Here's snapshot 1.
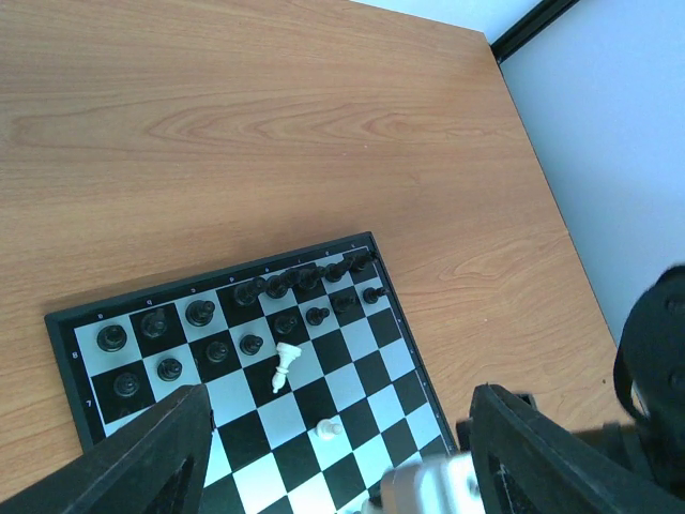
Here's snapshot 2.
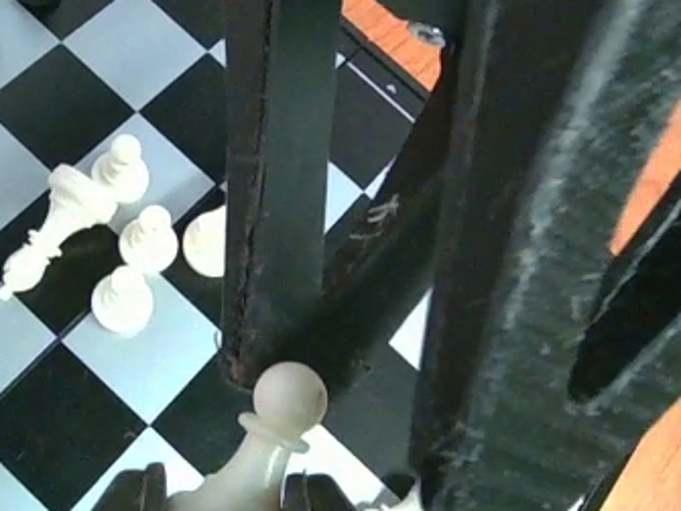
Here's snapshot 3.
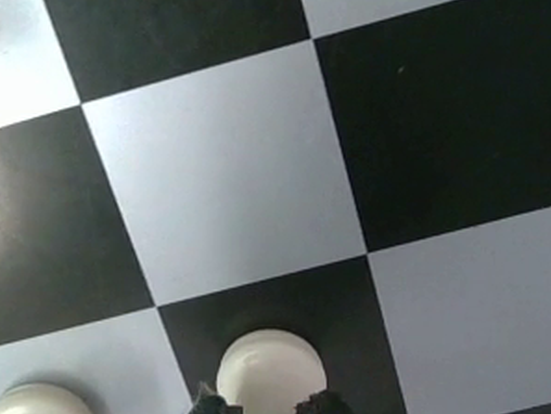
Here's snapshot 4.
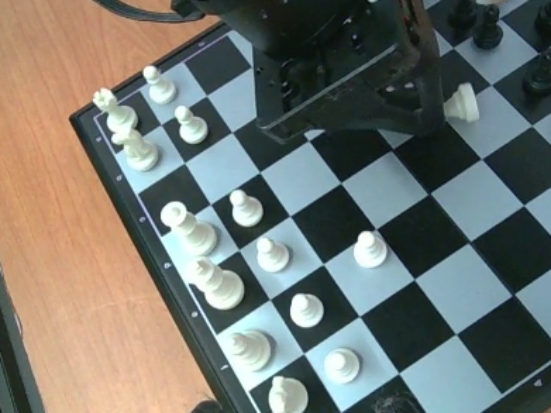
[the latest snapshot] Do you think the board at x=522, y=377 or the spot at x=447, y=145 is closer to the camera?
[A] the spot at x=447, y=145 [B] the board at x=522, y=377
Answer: [B]
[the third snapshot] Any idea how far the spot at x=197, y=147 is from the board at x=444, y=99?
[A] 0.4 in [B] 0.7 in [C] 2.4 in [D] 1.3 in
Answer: [D]
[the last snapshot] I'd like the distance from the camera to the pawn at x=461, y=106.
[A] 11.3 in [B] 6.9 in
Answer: [A]
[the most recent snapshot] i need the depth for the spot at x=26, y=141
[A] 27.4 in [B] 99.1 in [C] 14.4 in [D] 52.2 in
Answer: [C]
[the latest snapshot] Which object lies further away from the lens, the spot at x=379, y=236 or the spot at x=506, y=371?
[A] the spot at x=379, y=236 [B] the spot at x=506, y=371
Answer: [A]
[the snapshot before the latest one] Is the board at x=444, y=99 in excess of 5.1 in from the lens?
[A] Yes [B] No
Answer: [B]
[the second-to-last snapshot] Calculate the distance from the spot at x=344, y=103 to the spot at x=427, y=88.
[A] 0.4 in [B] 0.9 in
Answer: [A]
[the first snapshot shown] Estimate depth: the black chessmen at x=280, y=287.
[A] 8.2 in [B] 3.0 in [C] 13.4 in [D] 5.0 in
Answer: [C]
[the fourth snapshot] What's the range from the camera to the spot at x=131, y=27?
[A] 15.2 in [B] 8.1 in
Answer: [A]
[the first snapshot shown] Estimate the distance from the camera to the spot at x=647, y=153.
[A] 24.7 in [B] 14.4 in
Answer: [A]
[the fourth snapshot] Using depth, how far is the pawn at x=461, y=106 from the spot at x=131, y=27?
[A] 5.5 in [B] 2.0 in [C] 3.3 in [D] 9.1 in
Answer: [D]
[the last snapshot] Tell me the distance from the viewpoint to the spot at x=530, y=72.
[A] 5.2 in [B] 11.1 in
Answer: [B]
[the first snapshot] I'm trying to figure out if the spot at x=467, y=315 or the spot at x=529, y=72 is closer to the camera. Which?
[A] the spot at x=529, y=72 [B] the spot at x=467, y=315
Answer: [B]
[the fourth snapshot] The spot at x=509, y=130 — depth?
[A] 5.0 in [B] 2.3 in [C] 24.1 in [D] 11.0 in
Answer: [D]
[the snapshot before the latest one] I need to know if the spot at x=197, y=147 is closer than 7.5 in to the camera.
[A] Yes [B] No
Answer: [A]
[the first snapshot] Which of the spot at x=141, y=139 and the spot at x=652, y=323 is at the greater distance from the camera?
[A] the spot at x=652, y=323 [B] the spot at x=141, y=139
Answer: [B]
